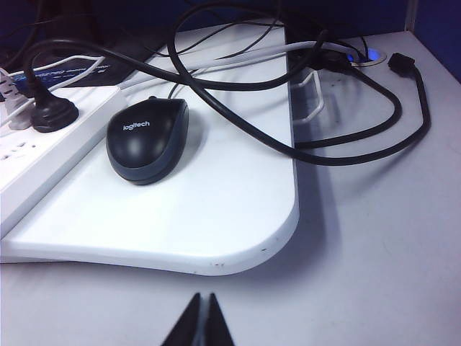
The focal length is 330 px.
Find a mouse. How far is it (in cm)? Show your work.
Location: (146, 135)
Edge pixels: (106, 137), (185, 144)
Size in pixels = sqrt((185 - 106)^2 + (144 - 137)^2) = 79 px
Physical size ≈ 5.8 cm
Depth = focal length * physical size / size in pixels = 330 * 5.8 / 79 = 24.2 cm
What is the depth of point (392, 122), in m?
0.34
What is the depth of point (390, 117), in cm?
34.9
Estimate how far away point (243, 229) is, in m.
0.19
